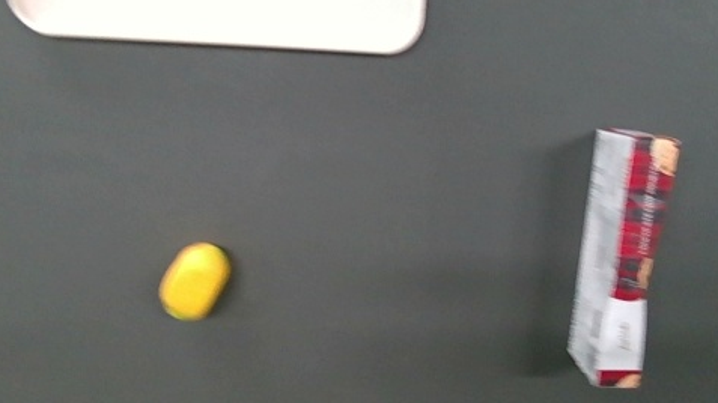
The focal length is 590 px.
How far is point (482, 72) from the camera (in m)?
0.556
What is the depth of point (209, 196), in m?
0.585
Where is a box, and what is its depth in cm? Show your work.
Location: (634, 163)
Edge pixels: (602, 386), (639, 133)
Size in the image = sqrt((639 - 602)^2 + (386 - 133)^2) = 256 px
True size ≈ 23.3 cm
Distance = focal length * true size / size in the image = 590 * 23.3 / 256 = 53.7 cm
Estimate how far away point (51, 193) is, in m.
0.584
